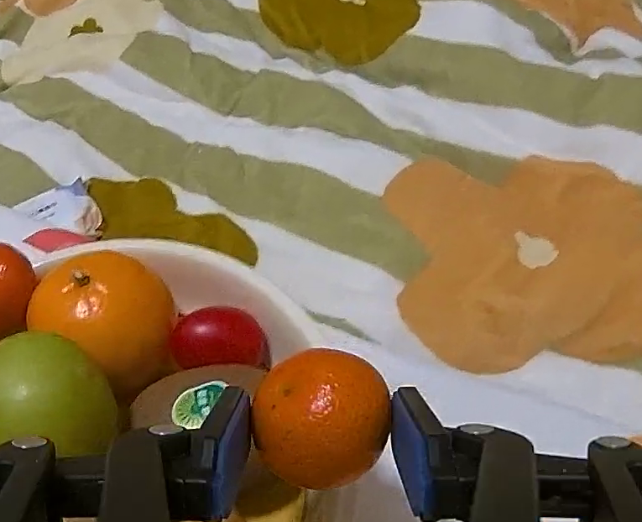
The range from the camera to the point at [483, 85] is 62.3 centimetres.
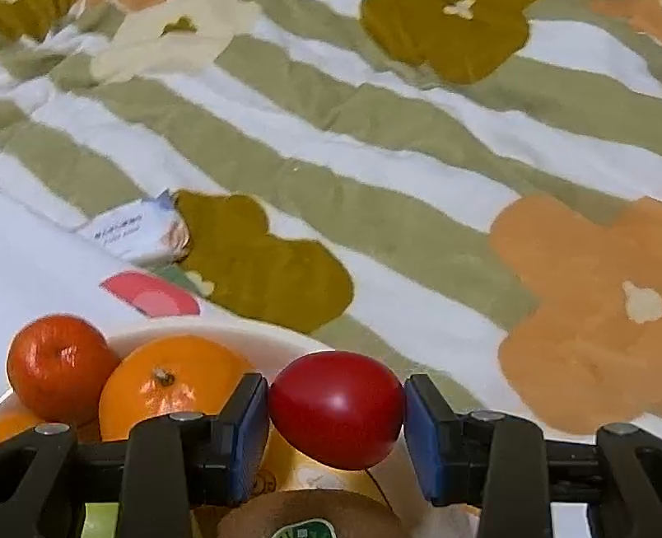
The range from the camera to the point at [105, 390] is 20.0 centimetres.
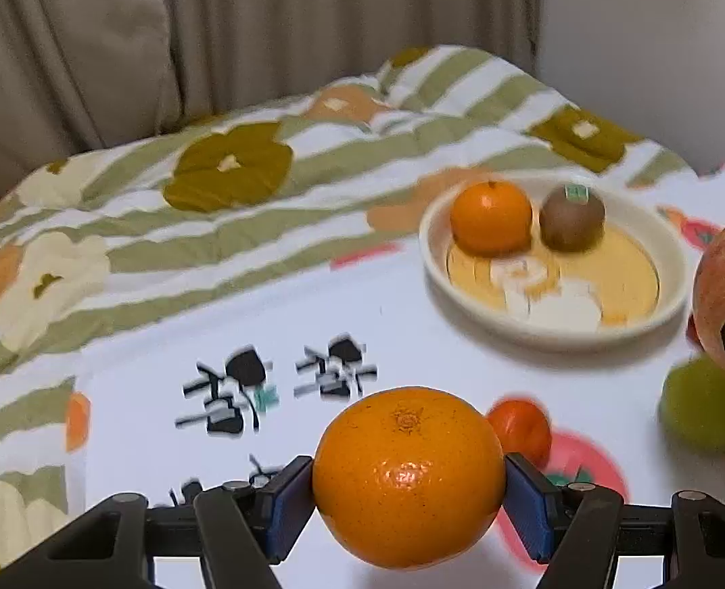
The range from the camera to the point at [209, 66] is 115.6 centimetres.
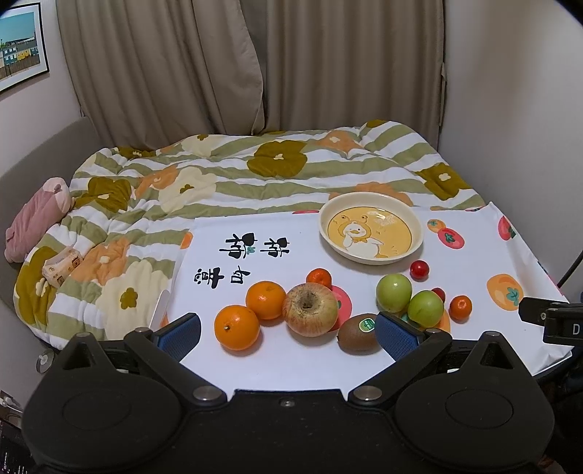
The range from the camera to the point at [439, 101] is 118.0 centimetres.
